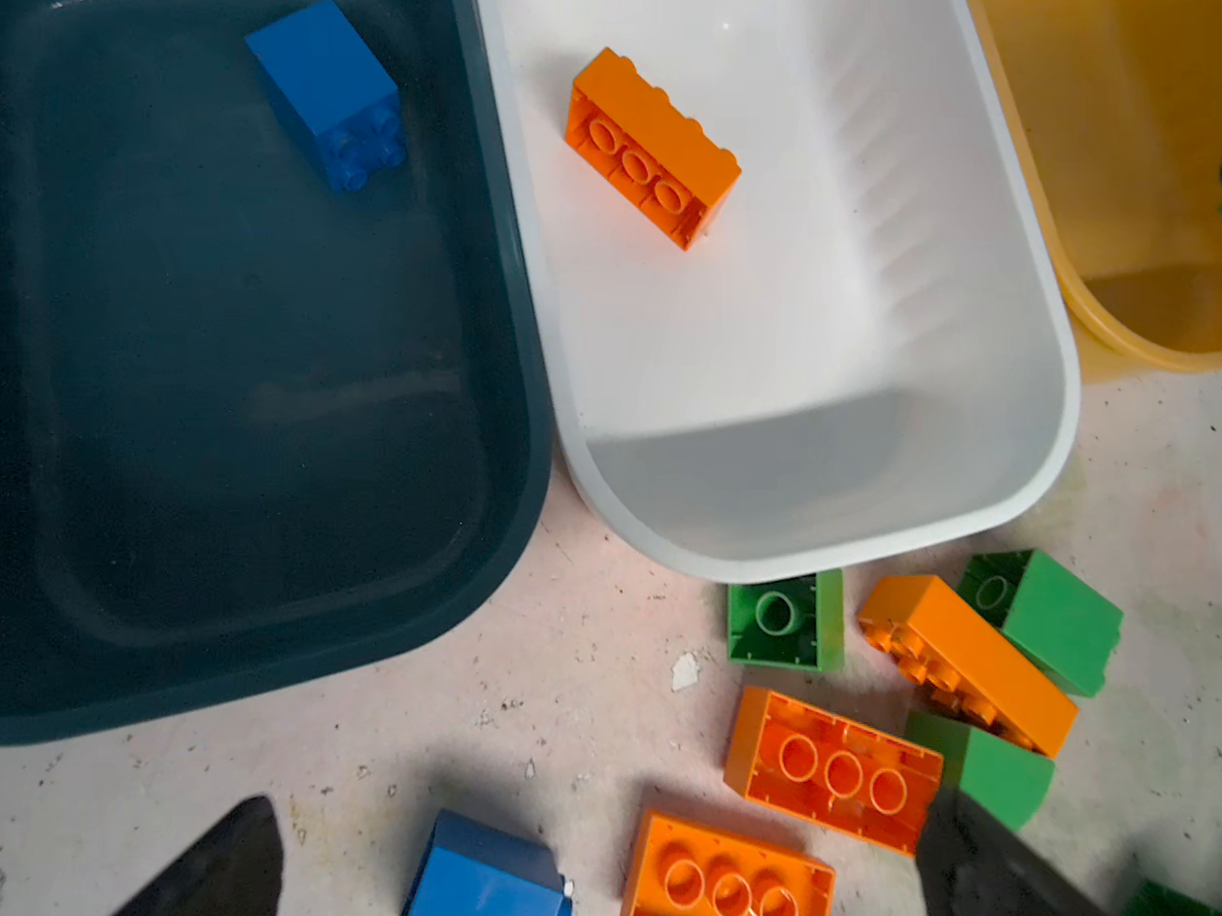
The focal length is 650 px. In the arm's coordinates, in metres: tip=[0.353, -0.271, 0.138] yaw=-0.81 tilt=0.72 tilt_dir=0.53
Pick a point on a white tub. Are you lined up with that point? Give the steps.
White tub: pixel (819, 383)
Where the gripper would land if it went straight down: (514, 697)
Error right in the picture ≈ 0.114 m
Error up in the picture ≈ 0.105 m
Picture right, in the arm's axes = (cos(yaw), sin(yaw)) = (cos(-0.81), sin(-0.81)) = (0.689, -0.724)
Picture up, in the arm's axes = (-sin(yaw), cos(yaw)) = (0.724, 0.689)
Move = error right · picture right + error up · picture up = 0.114 · (0.689, -0.724) + 0.105 · (0.724, 0.689) = (0.155, -0.010) m
Goal = tip + move = (0.353, -0.271) + (0.155, -0.010) = (0.508, -0.281) m
Length of the move = √(0.155² + (-0.010)²) = 0.155 m
Lined up (within 0.02 m)? 0.155 ≥ 0.02, so no
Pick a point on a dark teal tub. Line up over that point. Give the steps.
Dark teal tub: pixel (164, 440)
Where the gripper would land if it went straight down: (514, 697)
Error right in the picture ≈ -0.114 m
Error up in the picture ≈ 0.077 m
Picture right, in the arm's axes = (cos(yaw), sin(yaw)) = (cos(-0.81), sin(-0.81)) = (0.689, -0.724)
Picture up, in the arm's axes = (-sin(yaw), cos(yaw)) = (0.724, 0.689)
Move = error right · picture right + error up · picture up = -0.114 · (0.689, -0.724) + 0.077 · (0.724, 0.689) = (-0.023, 0.136) m
Goal = tip + move = (0.353, -0.271) + (-0.023, 0.136) = (0.330, -0.135) m
Length of the move = √((-0.023)² + 0.136²) = 0.138 m
Lined up before moving (within 0.02 m)? 0.138 ≥ 0.02, so no
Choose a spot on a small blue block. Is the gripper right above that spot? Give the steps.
Small blue block: pixel (333, 91)
Where the gripper would land if it went straight down: (514, 697)
Error right in the picture ≈ -0.066 m
Error up in the picture ≈ 0.179 m
Picture right, in the arm's axes = (cos(yaw), sin(yaw)) = (cos(-0.81), sin(-0.81)) = (0.689, -0.724)
Picture up, in the arm's axes = (-sin(yaw), cos(yaw)) = (0.724, 0.689)
Move = error right · picture right + error up · picture up = -0.066 · (0.689, -0.724) + 0.179 · (0.724, 0.689) = (0.084, 0.171) m
Goal = tip + move = (0.353, -0.271) + (0.084, 0.171) = (0.437, -0.100) m
Length of the move = √(0.084² + 0.171²) = 0.191 m
Lined up (within 0.02 m)? 0.191 ≥ 0.02, so no
